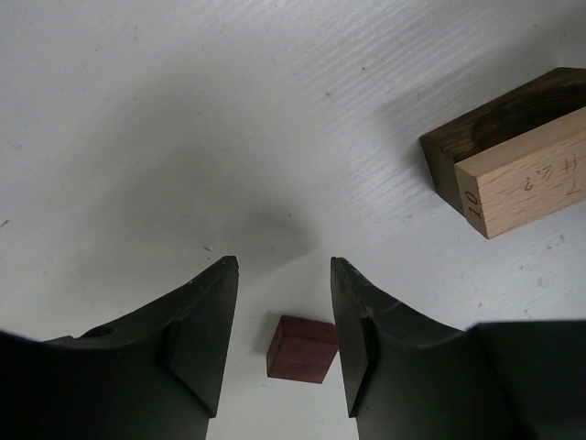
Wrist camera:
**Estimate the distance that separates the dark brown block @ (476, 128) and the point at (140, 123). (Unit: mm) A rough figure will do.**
~123 mm

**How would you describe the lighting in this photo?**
The lighting is dim and soft, with faint, blurry shadows on the pale surface.

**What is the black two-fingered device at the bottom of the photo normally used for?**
Gripping and picking things up

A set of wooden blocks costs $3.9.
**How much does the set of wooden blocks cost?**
The set of wooden blocks costs $3.9.

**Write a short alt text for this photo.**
Black gripper fingers on either side of a small dark red block on a pale surface, with wooden pieces at the right.

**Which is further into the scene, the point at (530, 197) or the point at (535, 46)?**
the point at (535, 46)

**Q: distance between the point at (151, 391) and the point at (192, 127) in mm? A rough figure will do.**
~96 mm

